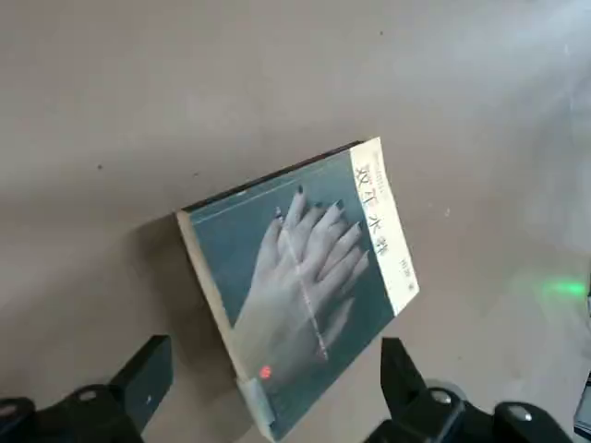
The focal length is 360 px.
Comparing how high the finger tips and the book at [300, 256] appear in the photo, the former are lower.
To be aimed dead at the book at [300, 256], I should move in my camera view up.
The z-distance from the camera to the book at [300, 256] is 26 centimetres.
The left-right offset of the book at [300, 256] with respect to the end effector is 1 centimetre to the right.
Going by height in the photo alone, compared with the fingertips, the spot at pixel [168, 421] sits lower.
